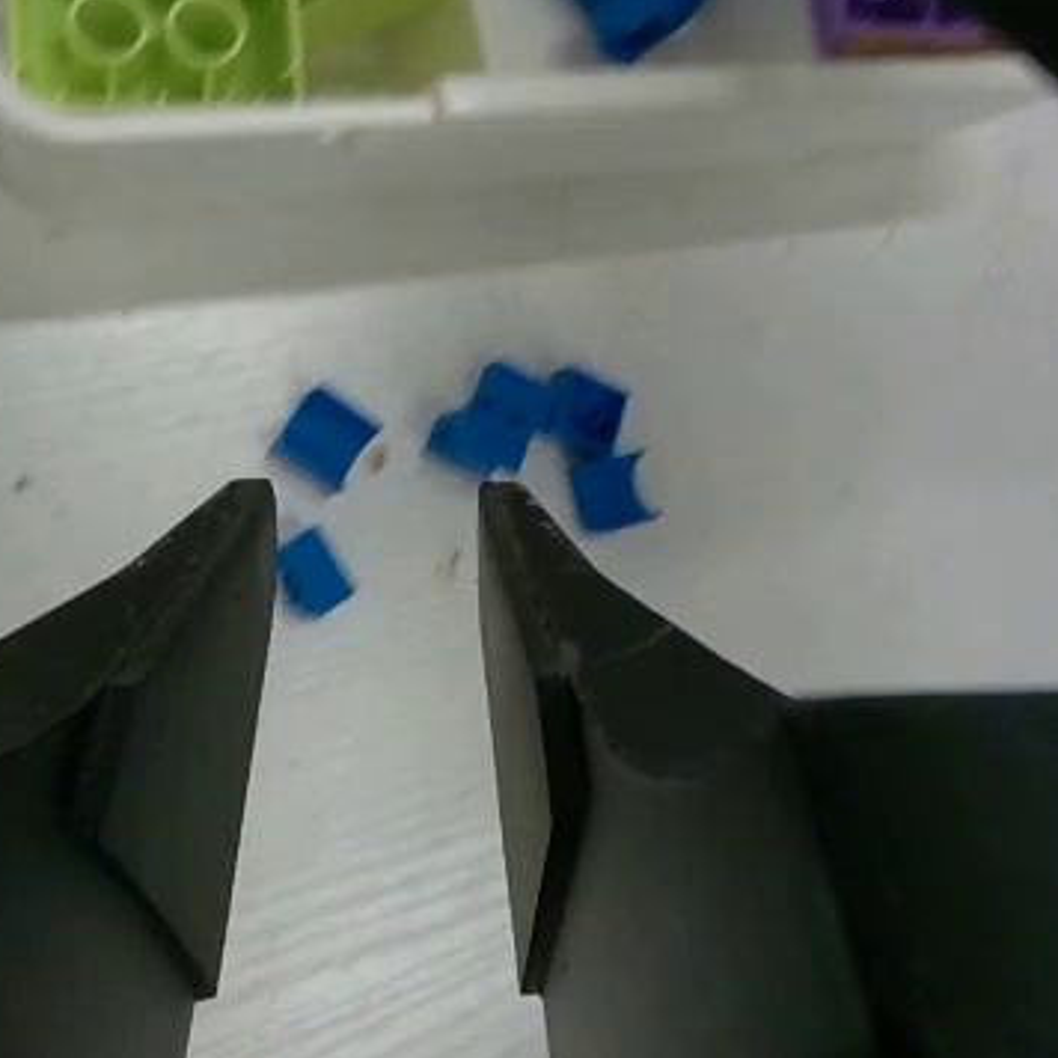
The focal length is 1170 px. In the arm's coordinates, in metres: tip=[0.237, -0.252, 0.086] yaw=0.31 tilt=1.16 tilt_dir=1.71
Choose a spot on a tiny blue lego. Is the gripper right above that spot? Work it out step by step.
Tiny blue lego: at (328, 429)
Going straight down, the gripper lands at: (243, 560)
Error right in the image ≈ 0.015 m
Error up in the image ≈ 0.026 m
Image right, in the arm's axes = (cos(yaw), sin(yaw)) = (cos(0.31), sin(0.31)) = (0.952, 0.305)
Image up, in the arm's axes = (-sin(yaw), cos(yaw)) = (-0.305, 0.952)
Move = error right × image right + error up × image up = 0.015 × (0.952, 0.305) + 0.026 × (-0.305, 0.952) = (0.006, 0.029) m
Target = tip + move = (0.237, -0.252) + (0.006, 0.029) = (0.243, -0.223) m
Distance to move = √(0.006² + 0.029²) = 0.030 m
Lined up (within 0.02 m)? 0.030 ≥ 0.02, so no
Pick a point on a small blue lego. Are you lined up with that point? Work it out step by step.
Small blue lego: at (586, 405)
Going straight down, the gripper lands at: (243, 560)
Error right in the image ≈ 0.073 m
Error up in the image ≈ 0.035 m
Image right, in the arm's axes = (cos(yaw), sin(yaw)) = (cos(0.31), sin(0.31)) = (0.952, 0.305)
Image up, in the arm's axes = (-sin(yaw), cos(yaw)) = (-0.305, 0.952)
Move = error right × image right + error up × image up = 0.073 × (0.952, 0.305) + 0.035 × (-0.305, 0.952) = (0.059, 0.056) m
Target = tip + move = (0.237, -0.252) + (0.059, 0.056) = (0.296, -0.196) m
Distance to move = √(0.059² + 0.056²) = 0.081 m
Lined up (within 0.02 m)? 0.081 ≥ 0.02, so no
